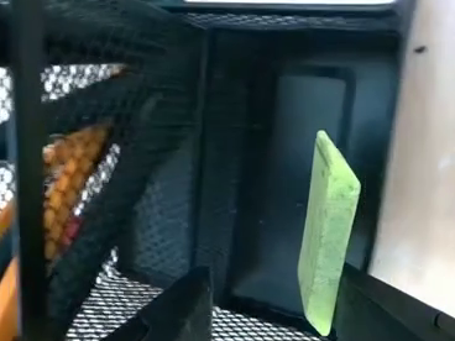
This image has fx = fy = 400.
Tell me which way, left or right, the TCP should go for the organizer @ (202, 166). left
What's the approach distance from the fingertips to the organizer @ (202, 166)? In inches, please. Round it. 2 inches
